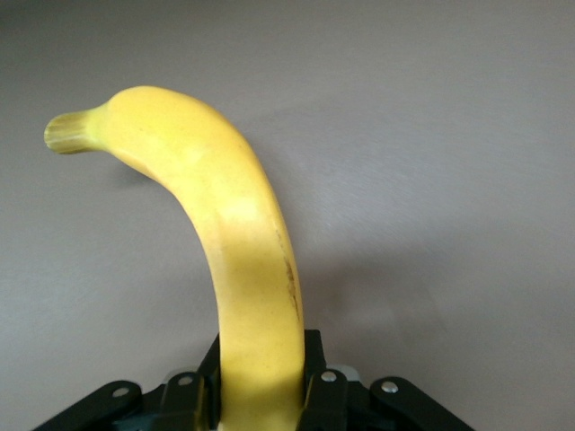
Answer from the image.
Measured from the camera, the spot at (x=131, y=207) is 8.4 in away.
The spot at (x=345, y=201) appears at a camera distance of 7.8 in.
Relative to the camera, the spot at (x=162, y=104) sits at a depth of 5.0 in.
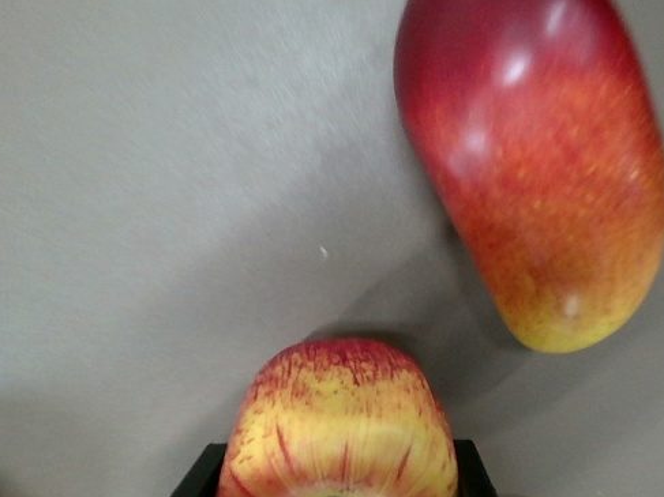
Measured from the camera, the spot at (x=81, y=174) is 7.2 in away.
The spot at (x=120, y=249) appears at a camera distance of 7.3 in.
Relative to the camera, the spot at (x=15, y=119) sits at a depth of 7.1 in.
